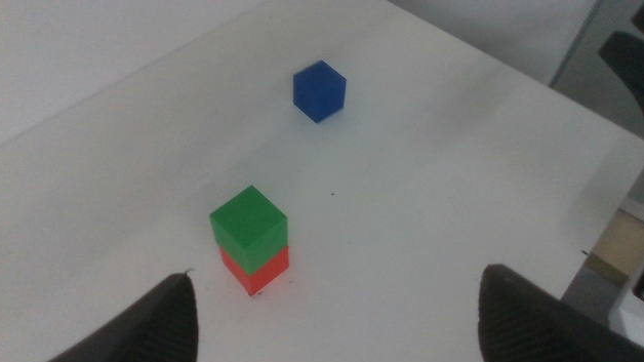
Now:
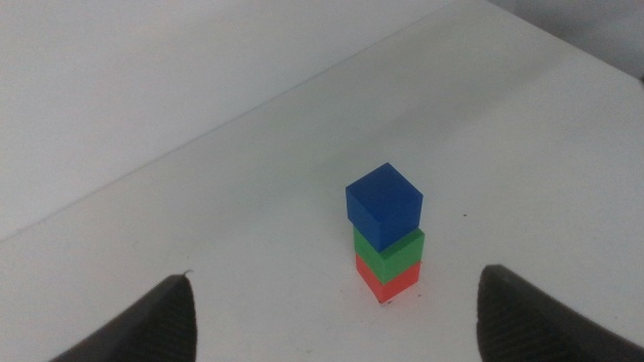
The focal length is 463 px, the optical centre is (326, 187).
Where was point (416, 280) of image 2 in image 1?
[286, 266]
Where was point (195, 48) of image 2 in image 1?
[10, 28]
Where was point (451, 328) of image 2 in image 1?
[324, 310]
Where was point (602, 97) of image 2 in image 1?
[451, 72]
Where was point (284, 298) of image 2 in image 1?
hidden
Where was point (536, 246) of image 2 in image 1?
[400, 218]
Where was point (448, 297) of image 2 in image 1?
[320, 280]
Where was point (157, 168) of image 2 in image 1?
out of view
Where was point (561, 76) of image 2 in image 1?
[414, 53]
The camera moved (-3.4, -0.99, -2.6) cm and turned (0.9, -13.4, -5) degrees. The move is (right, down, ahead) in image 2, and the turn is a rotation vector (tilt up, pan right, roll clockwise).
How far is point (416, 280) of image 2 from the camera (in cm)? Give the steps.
Same point in image 1: (286, 266)
Lens distortion: small
Corrected for the turn = (286, 266) rotated by (-0.9, 13.4, 5) degrees = (388, 275)
Disparity in x = 388 - 416 = -28 px
Pixels from centre = 388 - 326 = 62 px
Depth = (focal length · move right - pixels from centre · move ahead) / disparity = (463 · (-3.4) - 62 · (-2.6)) / (-28) = (-1574.2 - (-161.2)) / (-28) = -1413 / (-28) = 50.5 cm
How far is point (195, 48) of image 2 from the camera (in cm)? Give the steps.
Same point in image 1: (10, 28)
Lens distortion: small
Corrected for the turn = (10, 28) rotated by (-0.9, 13.4, 5) degrees = (162, 34)
Disparity in x = 162 - 195 = -33 px
Pixels from centre = 162 - 326 = -164 px
Depth = (focal length · move right - pixels from centre · move ahead) / disparity = (463 · (-3.4) - (-164) · (-2.6)) / (-33) = (-1574.2 - 426.4) / (-33) = -2000.6 / (-33) = 60.6 cm
